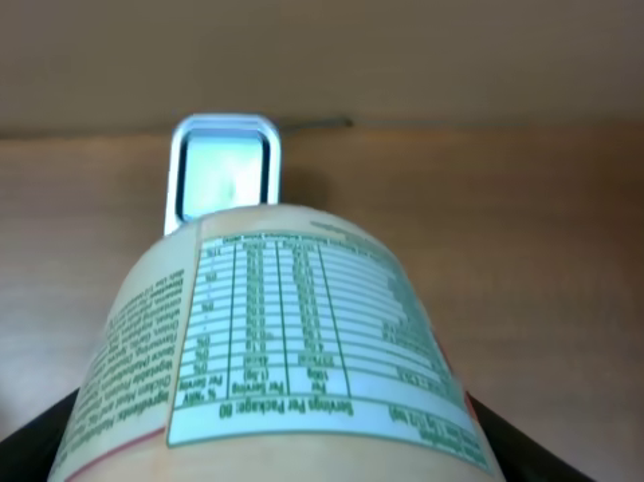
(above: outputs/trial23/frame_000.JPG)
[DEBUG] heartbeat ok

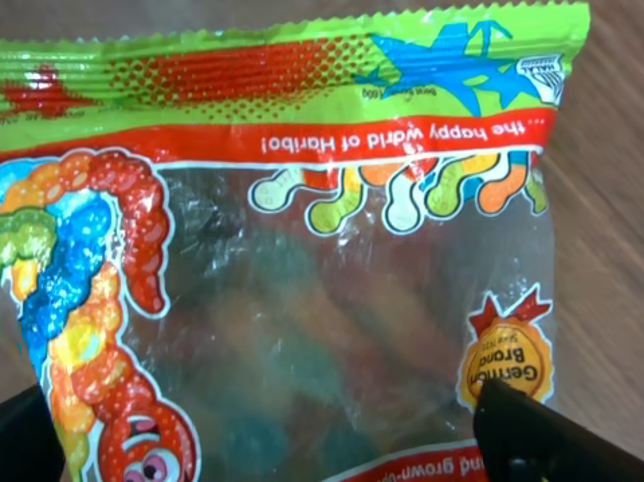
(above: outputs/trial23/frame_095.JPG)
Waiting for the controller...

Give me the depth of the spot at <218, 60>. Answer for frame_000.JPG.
Its depth is about 14.9 inches.
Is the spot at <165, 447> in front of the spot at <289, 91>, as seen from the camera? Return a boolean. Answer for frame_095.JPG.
true
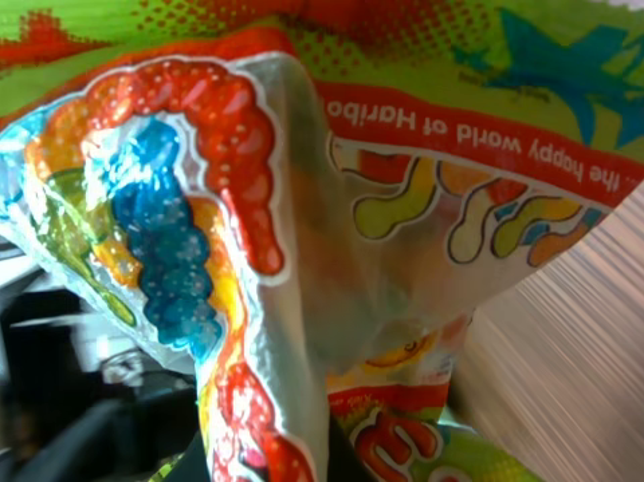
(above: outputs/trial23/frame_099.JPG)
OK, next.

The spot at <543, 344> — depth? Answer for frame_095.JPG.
I'd say 3.8 inches.
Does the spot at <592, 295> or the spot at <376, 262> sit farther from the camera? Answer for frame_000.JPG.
The spot at <592, 295>, I'd say.
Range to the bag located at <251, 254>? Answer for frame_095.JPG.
Roughly 3.3 inches.
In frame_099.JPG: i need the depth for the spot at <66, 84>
Maybe 2.8 inches.
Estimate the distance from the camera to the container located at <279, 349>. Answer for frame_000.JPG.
2.3 inches, roughly.
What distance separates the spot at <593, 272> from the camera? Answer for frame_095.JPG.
Roughly 4.8 inches from the viewpoint.
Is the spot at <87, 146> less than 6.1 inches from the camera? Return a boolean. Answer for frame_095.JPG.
true
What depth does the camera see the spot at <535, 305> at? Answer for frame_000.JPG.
Roughly 15.7 inches.
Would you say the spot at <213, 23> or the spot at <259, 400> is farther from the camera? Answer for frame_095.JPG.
It's the spot at <213, 23>.
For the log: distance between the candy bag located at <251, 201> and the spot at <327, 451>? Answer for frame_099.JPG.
I'd say 1.4 inches.
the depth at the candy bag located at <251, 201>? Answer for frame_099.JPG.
It's about 2.4 inches away.
